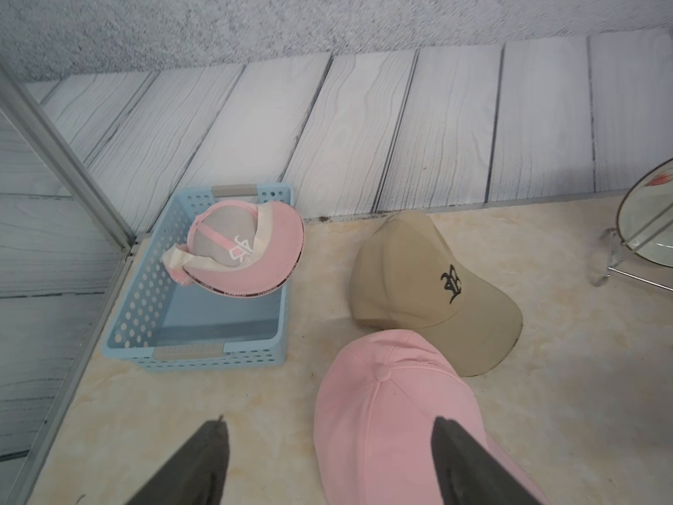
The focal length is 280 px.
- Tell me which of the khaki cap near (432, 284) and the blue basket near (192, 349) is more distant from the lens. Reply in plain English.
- Probably the khaki cap.
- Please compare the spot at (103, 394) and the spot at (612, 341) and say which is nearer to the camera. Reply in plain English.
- Closer: the spot at (103, 394)
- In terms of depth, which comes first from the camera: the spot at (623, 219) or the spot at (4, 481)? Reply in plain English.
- Going with the spot at (4, 481).
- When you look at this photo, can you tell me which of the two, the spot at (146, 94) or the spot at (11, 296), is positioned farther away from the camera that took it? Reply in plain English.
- The spot at (146, 94) is further away.
